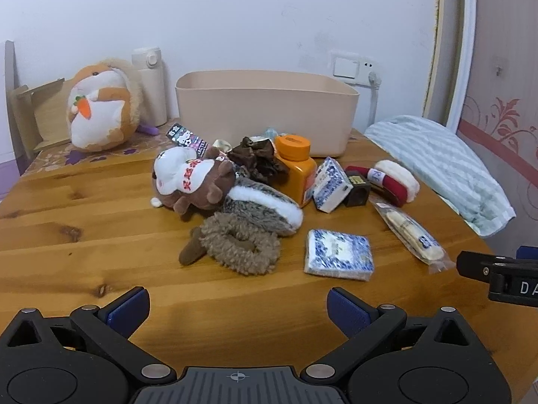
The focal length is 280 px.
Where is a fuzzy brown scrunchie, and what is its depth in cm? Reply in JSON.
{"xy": [248, 262], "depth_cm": 24.5}
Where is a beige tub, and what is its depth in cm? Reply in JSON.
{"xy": [229, 105], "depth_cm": 36.9}
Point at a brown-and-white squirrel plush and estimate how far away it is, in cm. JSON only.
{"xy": [105, 97], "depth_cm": 41.2}
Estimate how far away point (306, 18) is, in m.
0.526
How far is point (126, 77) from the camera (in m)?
0.435
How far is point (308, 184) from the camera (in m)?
0.317
